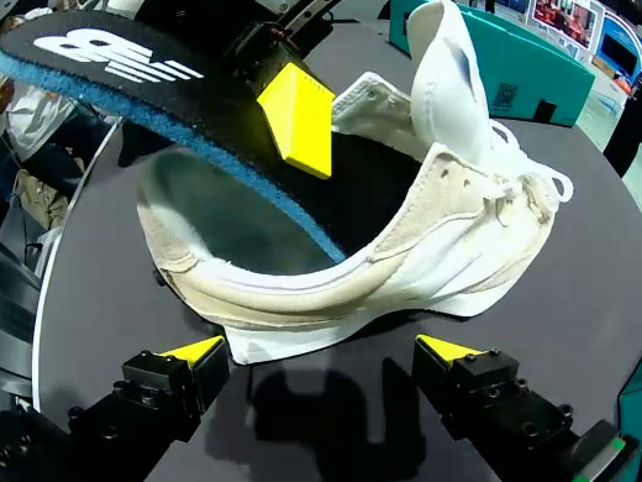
**Question:** How much distance lies between the shoe near (451, 236) and pixel (506, 114), point to point (millimeters)? Leave out the unit.
**Answer:** 355

**Question:** Work out how far pixel (430, 174) is from pixel (531, 234). Answer in millimeters. Leave out the unit.
**Answer:** 120

**Question:** What's the z-distance of the shoe near (451, 236) from the camera (millimeters)? Leave out the unit.
**Answer:** 96

**Question:** Range to pixel (456, 356) (millimeters)? Leave out the unit.
**Answer:** 82

